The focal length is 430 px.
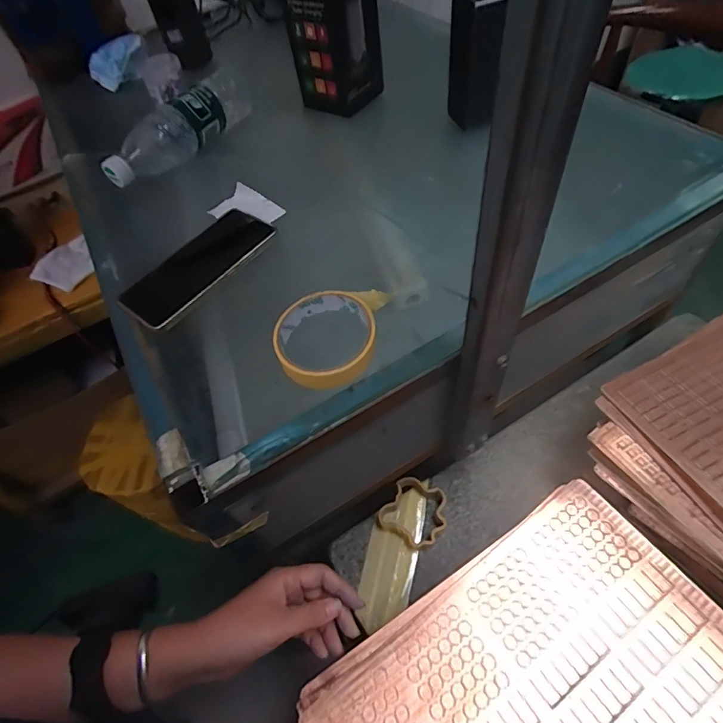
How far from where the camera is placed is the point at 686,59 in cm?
117.6

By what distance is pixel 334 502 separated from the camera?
0.459 meters

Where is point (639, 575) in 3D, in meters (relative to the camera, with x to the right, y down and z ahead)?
(0.243, 0.188, 0.380)

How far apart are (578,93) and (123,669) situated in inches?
18.55

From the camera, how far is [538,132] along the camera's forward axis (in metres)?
0.208

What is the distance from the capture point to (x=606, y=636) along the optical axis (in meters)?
0.358

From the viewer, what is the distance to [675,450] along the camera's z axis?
0.413 metres

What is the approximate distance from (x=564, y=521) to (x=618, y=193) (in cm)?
32.9

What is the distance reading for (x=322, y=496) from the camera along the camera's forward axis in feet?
1.422

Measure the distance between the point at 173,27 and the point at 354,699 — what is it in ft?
2.993

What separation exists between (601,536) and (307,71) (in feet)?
2.104

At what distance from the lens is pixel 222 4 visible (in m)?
0.803

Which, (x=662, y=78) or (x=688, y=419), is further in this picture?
(x=662, y=78)

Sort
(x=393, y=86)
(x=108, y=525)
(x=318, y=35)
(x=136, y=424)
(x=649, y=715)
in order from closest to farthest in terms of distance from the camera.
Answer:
(x=649, y=715)
(x=318, y=35)
(x=393, y=86)
(x=136, y=424)
(x=108, y=525)

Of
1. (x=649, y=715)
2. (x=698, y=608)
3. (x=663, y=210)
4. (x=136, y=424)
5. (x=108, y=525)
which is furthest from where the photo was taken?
(x=108, y=525)

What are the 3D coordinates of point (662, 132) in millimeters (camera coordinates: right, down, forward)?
(339, -257, 489)

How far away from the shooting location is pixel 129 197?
0.563m

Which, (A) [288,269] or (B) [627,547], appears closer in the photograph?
(B) [627,547]

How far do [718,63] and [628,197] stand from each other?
1.134 meters

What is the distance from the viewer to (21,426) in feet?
2.886

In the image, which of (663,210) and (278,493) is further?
(663,210)

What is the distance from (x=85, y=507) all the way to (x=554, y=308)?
1.178m

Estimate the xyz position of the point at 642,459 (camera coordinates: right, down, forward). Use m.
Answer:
(0.274, 0.095, 0.423)
